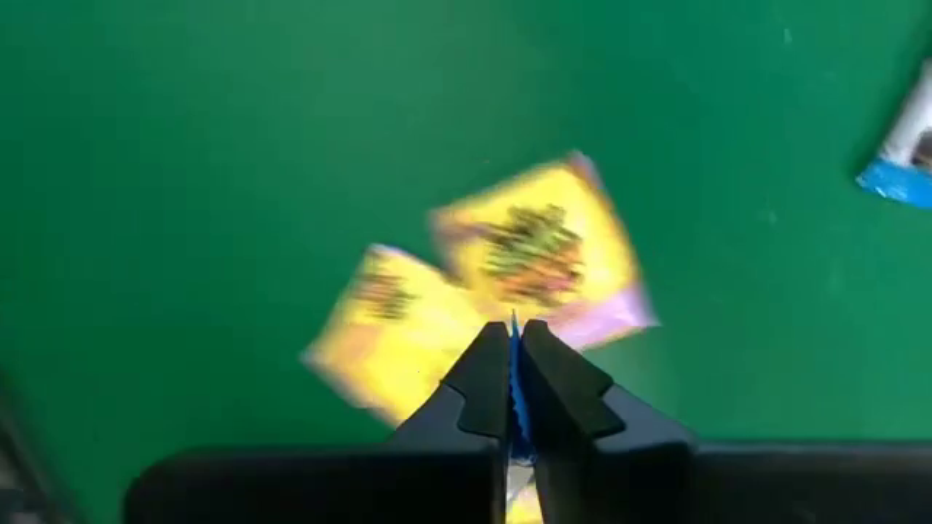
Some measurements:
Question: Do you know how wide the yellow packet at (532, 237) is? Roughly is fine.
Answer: 7 centimetres

